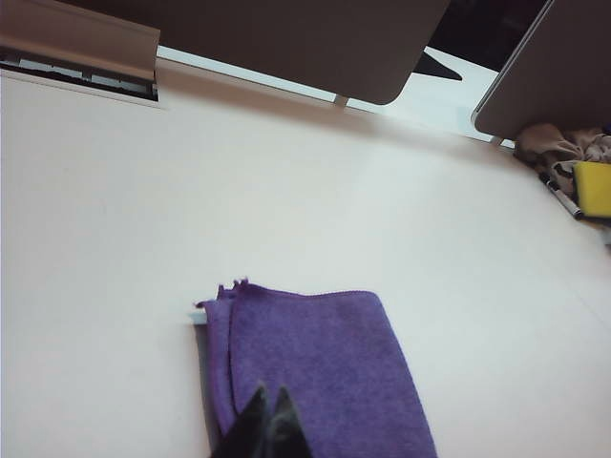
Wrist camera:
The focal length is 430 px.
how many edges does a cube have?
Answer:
twelve edges
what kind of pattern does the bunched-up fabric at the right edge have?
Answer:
it has a blotchy, camouflage-like pattern in browns and lighter tones.
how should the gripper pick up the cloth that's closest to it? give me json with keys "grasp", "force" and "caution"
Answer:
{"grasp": "pinch a folded edge with all layers between the fingers", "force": "light but firm enough that it doesn't slip", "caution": "lift slowly so it doesn't unfold, and don't press the fingertips hard into the table"}
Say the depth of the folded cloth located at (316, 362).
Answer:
approximately 31.2 centimeters
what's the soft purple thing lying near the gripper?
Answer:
it's a folded piece of cloth, maybe a small towel.
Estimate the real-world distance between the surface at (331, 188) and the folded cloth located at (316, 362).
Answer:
approximately 27.1 centimeters
